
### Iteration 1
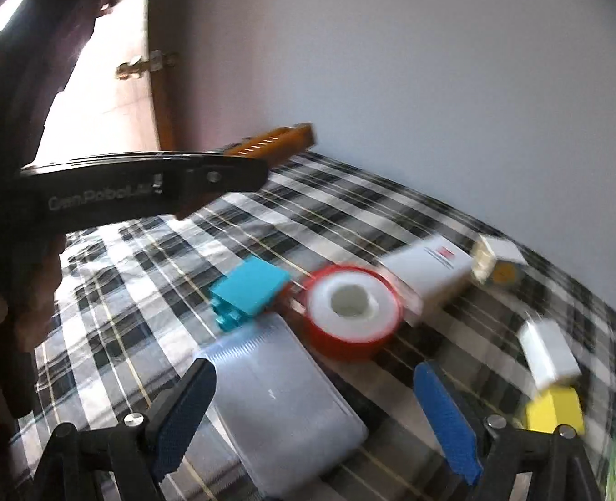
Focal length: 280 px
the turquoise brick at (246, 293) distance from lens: 5.8 in.
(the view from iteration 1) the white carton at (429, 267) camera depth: 6.7 in.
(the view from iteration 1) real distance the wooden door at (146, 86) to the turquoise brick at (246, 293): 26.1 in.

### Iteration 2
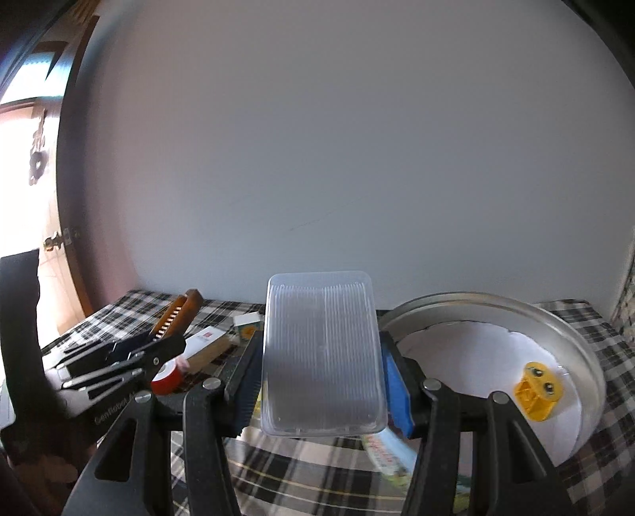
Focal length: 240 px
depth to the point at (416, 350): 10.6 in.

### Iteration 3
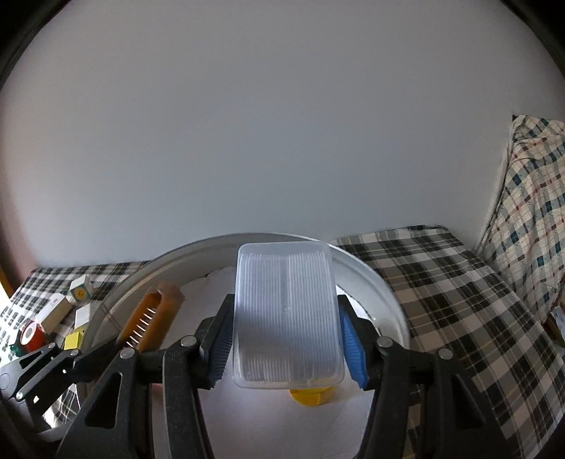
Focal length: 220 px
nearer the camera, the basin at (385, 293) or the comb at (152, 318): The comb.
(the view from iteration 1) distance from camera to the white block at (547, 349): 4.7 in.
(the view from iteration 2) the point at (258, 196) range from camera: 14.9 in.
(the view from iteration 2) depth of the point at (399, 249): 13.9 in.
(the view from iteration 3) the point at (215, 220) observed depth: 12.5 in.
